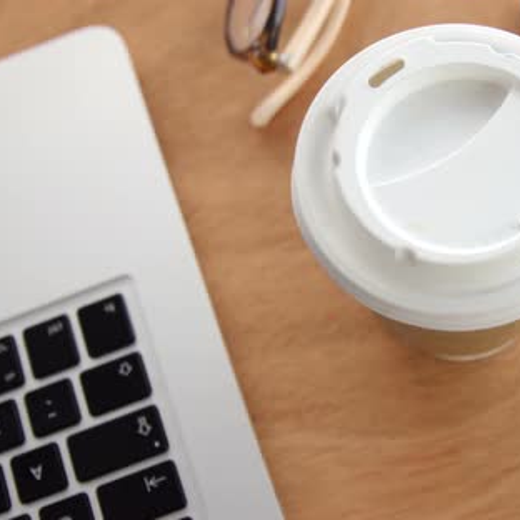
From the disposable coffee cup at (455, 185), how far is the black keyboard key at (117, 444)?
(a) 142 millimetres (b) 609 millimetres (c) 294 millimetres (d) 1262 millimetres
a
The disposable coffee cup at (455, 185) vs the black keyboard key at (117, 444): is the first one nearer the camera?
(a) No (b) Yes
b
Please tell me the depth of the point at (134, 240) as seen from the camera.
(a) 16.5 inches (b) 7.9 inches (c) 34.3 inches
a
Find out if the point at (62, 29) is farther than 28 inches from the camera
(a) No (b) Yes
a
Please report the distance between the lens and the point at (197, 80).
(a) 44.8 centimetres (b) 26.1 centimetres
a
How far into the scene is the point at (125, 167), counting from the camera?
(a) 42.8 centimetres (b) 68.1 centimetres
a
